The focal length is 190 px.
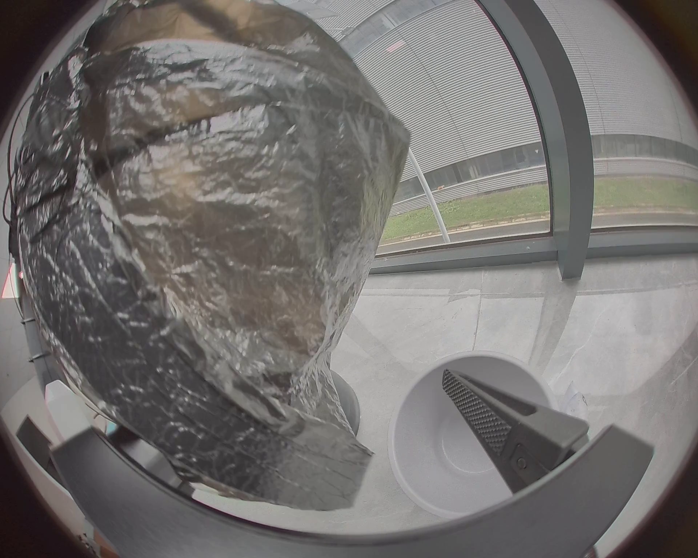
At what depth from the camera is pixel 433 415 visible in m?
0.30

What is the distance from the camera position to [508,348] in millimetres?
377

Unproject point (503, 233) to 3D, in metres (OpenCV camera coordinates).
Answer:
(0.557, -0.167, 0.551)

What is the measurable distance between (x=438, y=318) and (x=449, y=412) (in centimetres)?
30.3

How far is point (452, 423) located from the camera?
13.22 inches

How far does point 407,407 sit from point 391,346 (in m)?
0.36

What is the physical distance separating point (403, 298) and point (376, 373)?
1.007ft

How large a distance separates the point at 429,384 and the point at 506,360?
0.419 ft

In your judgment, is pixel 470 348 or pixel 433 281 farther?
pixel 433 281

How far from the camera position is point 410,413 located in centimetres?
25.7

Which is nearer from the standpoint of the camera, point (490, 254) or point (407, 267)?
point (490, 254)

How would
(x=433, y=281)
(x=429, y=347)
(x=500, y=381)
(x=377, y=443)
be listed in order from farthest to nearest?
(x=433, y=281) → (x=429, y=347) → (x=377, y=443) → (x=500, y=381)

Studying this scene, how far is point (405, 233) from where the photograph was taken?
0.77 m

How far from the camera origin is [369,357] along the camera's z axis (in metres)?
0.63

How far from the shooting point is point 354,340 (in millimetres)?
723

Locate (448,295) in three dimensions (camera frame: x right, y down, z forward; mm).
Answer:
(349, 57, 613)

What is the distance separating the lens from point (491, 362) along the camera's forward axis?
0.724 feet

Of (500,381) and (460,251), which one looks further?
(460,251)

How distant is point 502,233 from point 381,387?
67.2 centimetres

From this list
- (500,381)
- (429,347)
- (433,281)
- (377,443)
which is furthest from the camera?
(433,281)

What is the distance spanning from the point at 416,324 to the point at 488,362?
389mm

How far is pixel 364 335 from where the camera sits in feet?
2.34

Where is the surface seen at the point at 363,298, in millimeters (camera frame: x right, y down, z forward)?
(69, 87, 878)
